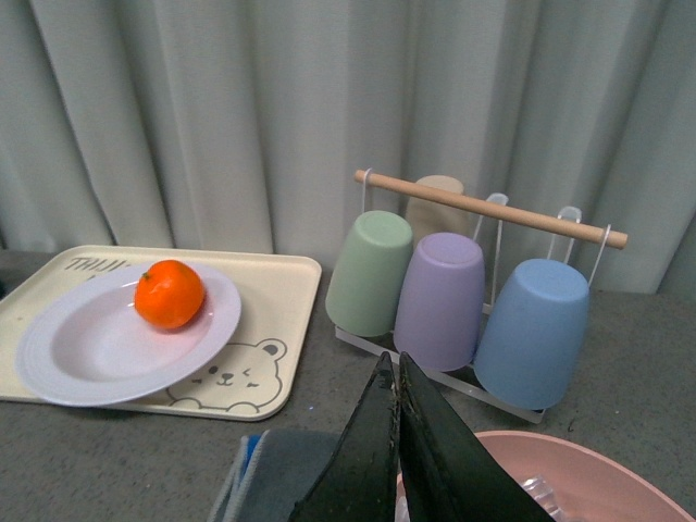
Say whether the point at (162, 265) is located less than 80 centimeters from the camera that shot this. Yes
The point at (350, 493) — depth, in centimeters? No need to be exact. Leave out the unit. 6
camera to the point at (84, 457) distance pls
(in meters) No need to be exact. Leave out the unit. 0.37
